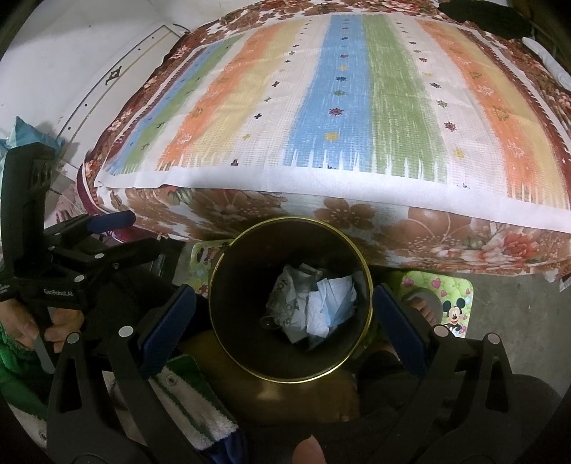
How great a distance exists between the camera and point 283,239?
0.39 m

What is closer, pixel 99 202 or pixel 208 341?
pixel 208 341

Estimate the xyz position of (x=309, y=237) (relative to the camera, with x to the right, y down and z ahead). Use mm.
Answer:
(44, 19, 365)

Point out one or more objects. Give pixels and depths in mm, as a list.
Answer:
- striped cloth (357,89): 324 mm
- cartoon mat (453,307): 386 mm
- white-and-green towel (193,400): 172 mm
- brown floral sheet (357,214): 297 mm

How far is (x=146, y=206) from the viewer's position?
0.48m

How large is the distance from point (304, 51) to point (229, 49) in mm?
405

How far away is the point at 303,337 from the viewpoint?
16.94 inches

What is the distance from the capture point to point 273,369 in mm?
272

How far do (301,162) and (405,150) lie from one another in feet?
0.48

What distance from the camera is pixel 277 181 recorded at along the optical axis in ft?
1.00

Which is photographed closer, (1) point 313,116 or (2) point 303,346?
(1) point 313,116

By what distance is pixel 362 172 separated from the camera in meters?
0.26

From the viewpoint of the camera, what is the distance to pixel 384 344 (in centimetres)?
36.3

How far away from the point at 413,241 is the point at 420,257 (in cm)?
9.6

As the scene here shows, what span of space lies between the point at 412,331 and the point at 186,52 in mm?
1403

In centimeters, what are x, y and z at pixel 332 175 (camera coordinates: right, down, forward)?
(6.4, -6.6, 27.8)

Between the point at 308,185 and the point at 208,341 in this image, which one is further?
the point at 208,341

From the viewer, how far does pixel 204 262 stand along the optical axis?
66.2cm
